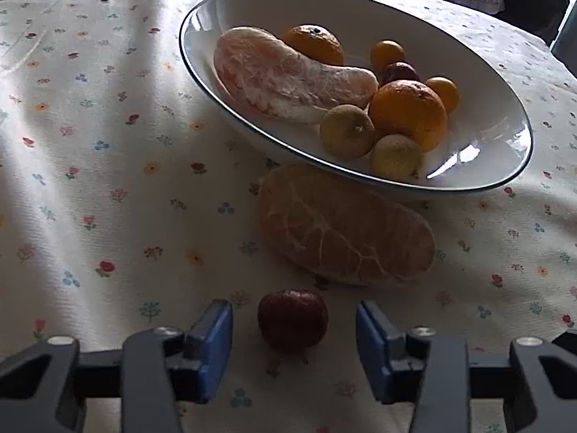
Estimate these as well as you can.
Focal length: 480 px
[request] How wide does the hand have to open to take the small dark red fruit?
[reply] 1.0 inches
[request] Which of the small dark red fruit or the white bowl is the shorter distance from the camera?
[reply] the small dark red fruit
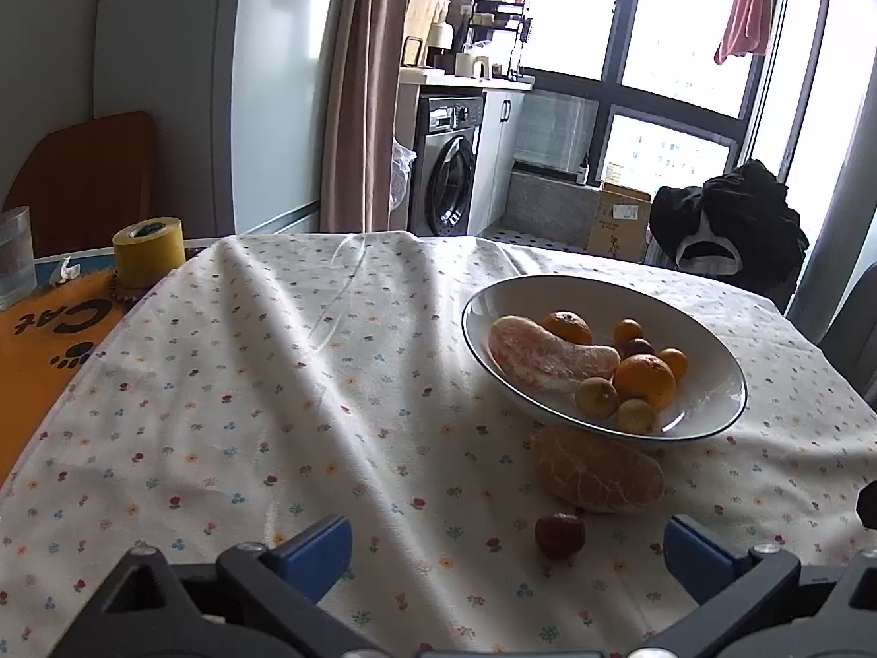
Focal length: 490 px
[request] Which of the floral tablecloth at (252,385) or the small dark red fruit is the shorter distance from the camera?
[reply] the small dark red fruit
